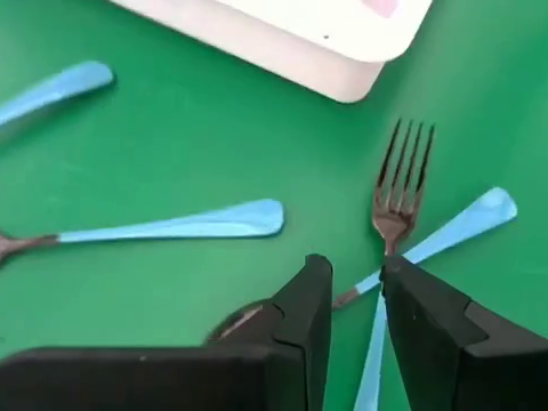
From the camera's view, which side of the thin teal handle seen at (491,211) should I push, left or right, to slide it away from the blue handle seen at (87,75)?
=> left
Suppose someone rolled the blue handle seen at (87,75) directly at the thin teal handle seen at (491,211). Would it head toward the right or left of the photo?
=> right
